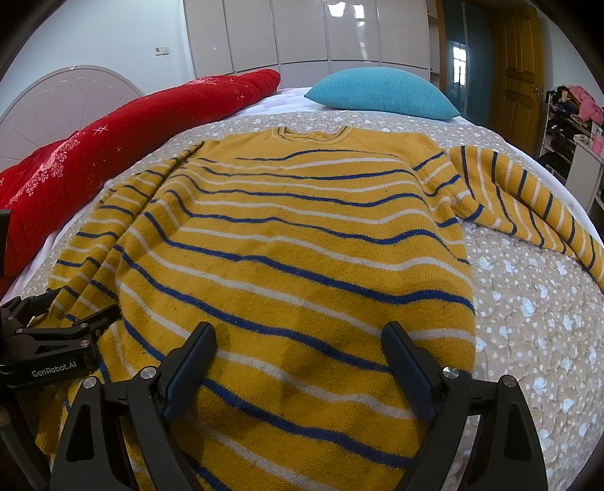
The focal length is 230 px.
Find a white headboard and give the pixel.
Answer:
[68, 98]

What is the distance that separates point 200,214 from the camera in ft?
0.640

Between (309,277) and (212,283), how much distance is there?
0.059 m

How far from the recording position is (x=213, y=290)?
0.131 metres

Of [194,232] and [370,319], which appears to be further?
[194,232]

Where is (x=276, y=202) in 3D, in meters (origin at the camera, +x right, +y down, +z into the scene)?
(-0.021, -0.036, 0.192)

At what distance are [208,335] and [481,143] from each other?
1.832 feet

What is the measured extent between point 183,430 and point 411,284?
0.438ft

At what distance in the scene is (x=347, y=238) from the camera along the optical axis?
0.148m

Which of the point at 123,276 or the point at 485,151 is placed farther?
the point at 485,151

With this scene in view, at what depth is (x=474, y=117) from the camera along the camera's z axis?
2061 millimetres

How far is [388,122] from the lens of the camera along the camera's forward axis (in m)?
0.388

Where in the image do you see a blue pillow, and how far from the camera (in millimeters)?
(382, 94), 514 millimeters

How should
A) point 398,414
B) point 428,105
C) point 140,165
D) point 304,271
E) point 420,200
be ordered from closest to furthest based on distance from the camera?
1. point 398,414
2. point 304,271
3. point 420,200
4. point 140,165
5. point 428,105

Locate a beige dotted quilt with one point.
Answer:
(537, 325)

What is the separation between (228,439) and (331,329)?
70mm

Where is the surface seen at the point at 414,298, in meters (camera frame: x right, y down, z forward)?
(0.058, 0.026, 0.107)

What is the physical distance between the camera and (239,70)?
5.353 ft

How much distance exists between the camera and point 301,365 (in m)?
0.092

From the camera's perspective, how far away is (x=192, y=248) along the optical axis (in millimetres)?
162

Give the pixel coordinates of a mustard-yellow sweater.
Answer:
(302, 242)
